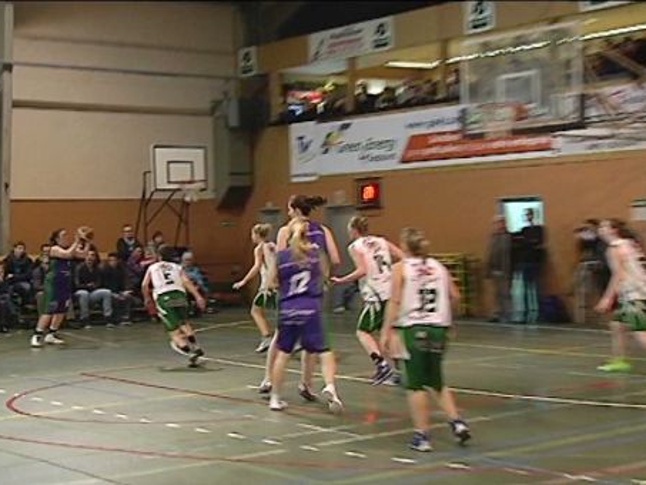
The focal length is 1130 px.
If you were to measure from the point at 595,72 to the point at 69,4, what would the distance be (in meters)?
12.9

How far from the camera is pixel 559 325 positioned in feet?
67.6

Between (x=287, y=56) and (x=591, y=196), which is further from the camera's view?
(x=287, y=56)

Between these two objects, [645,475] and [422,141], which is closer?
[645,475]

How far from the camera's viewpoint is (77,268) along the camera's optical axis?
77.0 ft

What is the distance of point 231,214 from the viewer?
29.5m

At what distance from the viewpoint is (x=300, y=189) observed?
90.7ft

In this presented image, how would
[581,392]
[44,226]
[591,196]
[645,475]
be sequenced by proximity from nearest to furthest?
[645,475] → [581,392] → [591,196] → [44,226]

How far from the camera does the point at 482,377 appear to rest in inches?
537

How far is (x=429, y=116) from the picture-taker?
24146mm

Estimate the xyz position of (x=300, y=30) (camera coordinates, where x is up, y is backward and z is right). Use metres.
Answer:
(5.56, -29.72, -0.60)

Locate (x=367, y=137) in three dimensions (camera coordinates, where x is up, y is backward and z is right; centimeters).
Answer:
(238, -2575, 100)

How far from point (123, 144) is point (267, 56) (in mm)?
4305

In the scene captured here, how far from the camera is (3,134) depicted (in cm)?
2492

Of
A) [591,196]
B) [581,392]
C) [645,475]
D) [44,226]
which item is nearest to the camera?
[645,475]

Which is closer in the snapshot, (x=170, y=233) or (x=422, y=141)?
(x=422, y=141)

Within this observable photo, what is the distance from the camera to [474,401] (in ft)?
38.4

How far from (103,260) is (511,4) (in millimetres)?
9992

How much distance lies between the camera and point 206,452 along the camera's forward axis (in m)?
9.32

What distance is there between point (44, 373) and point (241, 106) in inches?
579

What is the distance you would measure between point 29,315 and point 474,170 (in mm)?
9625

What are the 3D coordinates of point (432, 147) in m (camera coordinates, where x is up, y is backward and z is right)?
(2.02, -24.12, 2.34)

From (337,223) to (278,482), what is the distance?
1845cm
